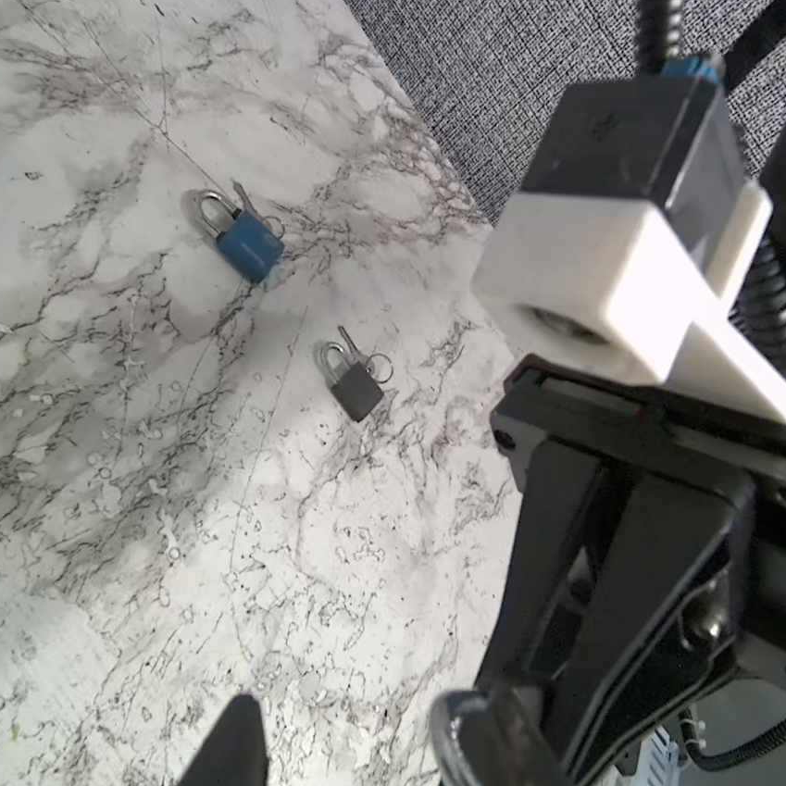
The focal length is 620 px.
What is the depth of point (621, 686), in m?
0.141
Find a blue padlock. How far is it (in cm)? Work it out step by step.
Pixel: (247, 239)
Opposite edges: (203, 191), (274, 264)
Apparent span = √((274 − 203)² + (264 − 191)²) = 102 px
Real span ≈ 6.7 cm
Depth = focal length × real span ÷ apparent span = 620 × 6.7 ÷ 102 = 40.7 cm
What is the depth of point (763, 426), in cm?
15.0
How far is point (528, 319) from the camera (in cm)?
12.4
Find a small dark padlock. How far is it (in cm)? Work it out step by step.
Pixel: (353, 382)
Opposite edges: (329, 341), (379, 401)
Apparent span = √((379 − 329)² + (401 − 341)²) = 78 px
Real span ≈ 5.2 cm
Depth = focal length × real span ÷ apparent span = 620 × 5.2 ÷ 78 = 41.3 cm
